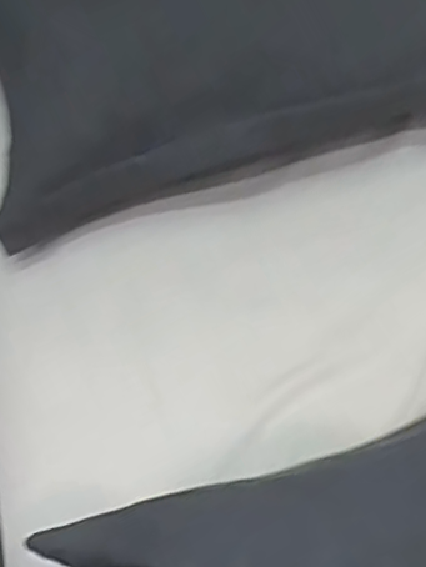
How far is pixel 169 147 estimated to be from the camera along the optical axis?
0.93 metres

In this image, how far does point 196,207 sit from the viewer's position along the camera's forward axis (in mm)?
956

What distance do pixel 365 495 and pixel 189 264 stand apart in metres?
0.37

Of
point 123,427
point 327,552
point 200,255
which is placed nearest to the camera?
point 327,552

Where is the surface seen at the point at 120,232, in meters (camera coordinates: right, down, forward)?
(-0.111, -0.061, 0.905)

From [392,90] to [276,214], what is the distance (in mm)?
212

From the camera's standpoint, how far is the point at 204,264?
2.820 ft

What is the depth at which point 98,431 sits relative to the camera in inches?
30.33

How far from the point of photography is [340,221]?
92.0 cm

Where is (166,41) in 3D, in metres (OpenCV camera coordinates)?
(-0.059, -0.311, 0.968)

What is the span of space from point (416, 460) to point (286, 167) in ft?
1.59

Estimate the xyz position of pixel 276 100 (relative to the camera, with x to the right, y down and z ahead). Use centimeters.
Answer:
(8.1, -23.3, 95.5)

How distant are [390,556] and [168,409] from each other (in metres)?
0.31

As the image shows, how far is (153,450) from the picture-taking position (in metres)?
0.77

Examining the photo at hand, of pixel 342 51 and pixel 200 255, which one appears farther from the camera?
pixel 342 51

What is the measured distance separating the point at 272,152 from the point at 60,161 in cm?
26.9

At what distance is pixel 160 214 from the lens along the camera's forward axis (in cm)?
94.0

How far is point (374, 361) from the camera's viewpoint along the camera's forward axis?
79.1cm

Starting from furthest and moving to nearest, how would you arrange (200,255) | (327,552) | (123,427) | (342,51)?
(342,51) → (200,255) → (123,427) → (327,552)

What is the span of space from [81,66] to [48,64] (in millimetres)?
42

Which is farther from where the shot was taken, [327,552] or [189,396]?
[189,396]

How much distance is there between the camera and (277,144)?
96.2 cm

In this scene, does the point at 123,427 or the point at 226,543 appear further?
the point at 123,427
